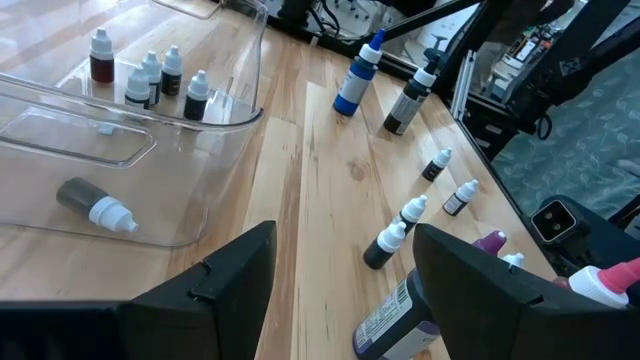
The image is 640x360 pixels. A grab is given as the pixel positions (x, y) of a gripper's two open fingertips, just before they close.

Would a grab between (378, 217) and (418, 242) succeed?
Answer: Yes

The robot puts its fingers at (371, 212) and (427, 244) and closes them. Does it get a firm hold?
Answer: Yes

